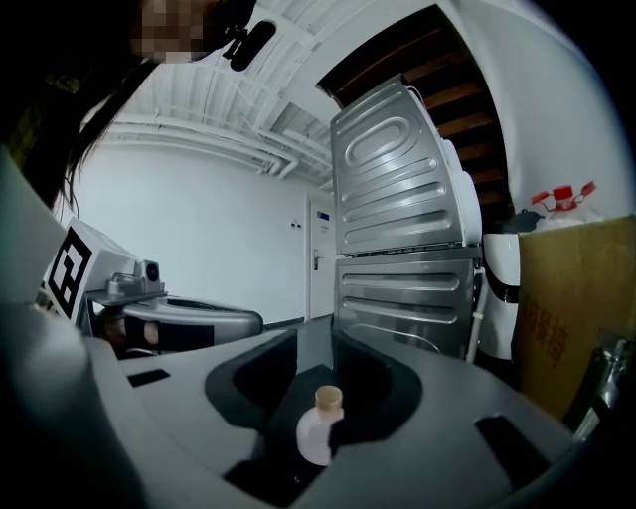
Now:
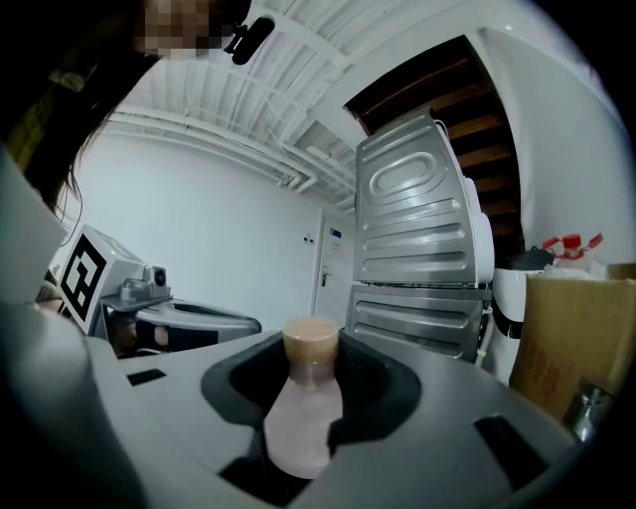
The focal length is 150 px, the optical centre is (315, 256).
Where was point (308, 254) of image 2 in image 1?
[296, 240]
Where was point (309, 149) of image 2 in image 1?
[286, 133]
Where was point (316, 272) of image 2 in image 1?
[307, 257]
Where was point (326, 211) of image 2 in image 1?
[311, 194]
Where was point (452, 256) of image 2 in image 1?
[435, 216]
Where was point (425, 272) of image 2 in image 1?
[409, 236]
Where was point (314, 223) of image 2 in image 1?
[300, 207]
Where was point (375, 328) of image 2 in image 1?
[363, 300]
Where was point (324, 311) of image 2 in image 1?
[320, 295]
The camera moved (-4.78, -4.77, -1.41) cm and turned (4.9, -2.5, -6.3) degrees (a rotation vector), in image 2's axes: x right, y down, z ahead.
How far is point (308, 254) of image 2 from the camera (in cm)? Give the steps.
In image 1: (296, 240)
Lens distortion: small
Without the rotation = (296, 240) rotated by (-4.9, 2.5, 6.3) degrees = (304, 251)
Disparity in x = 304 - 308 = -4 px, too small to triangulate
Depth by eye ~ 223.0 cm
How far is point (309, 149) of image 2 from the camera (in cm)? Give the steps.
In image 1: (286, 133)
Lens distortion: too large to triangulate
Depth by eye ~ 148.3 cm
